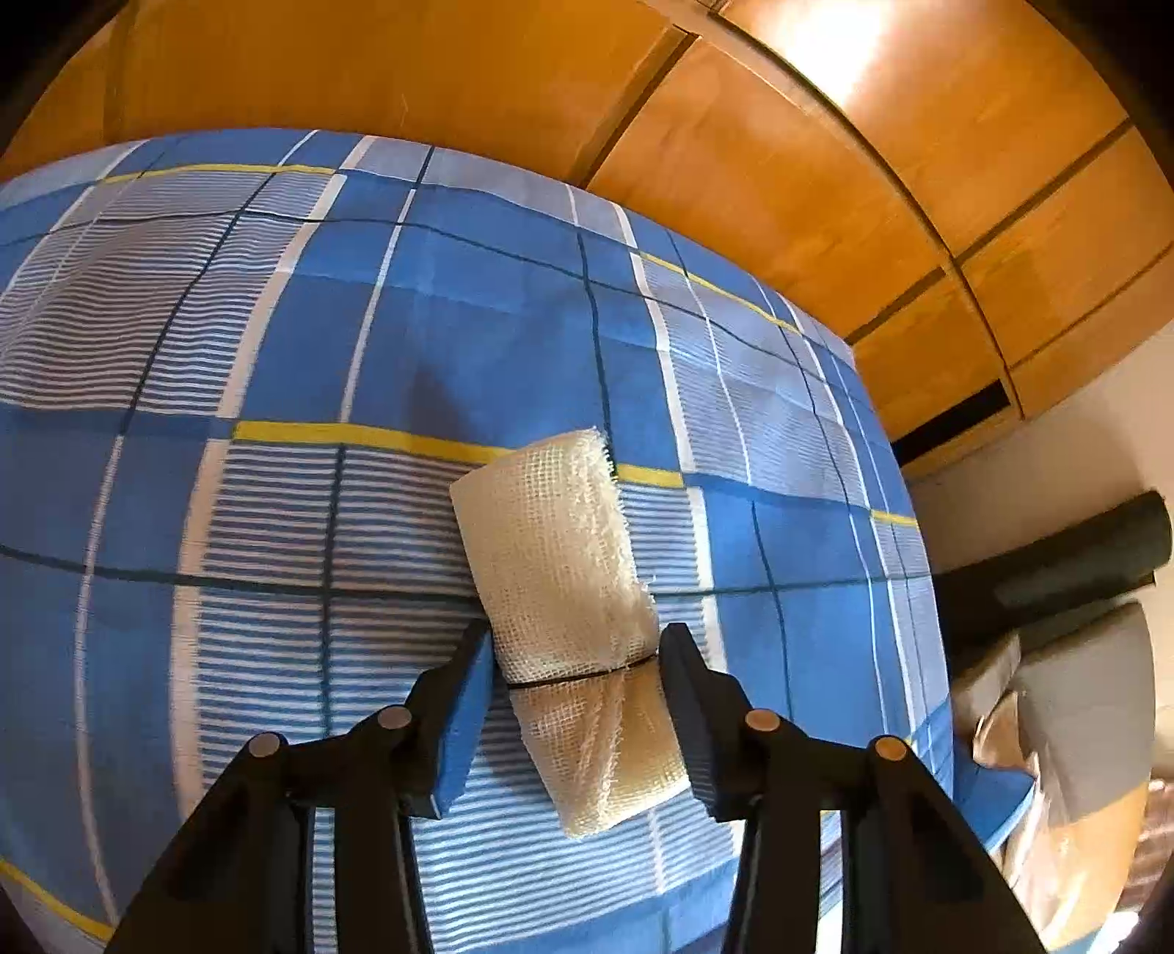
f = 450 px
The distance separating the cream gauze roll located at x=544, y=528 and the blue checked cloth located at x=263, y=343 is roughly 5 inches.
